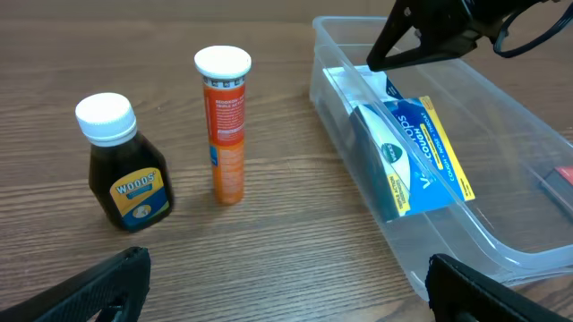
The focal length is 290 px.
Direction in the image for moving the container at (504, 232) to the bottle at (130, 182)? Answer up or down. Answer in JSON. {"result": "up"}
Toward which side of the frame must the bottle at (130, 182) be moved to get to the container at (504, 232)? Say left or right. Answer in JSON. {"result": "right"}
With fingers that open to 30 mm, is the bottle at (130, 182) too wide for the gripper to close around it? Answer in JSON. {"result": true}
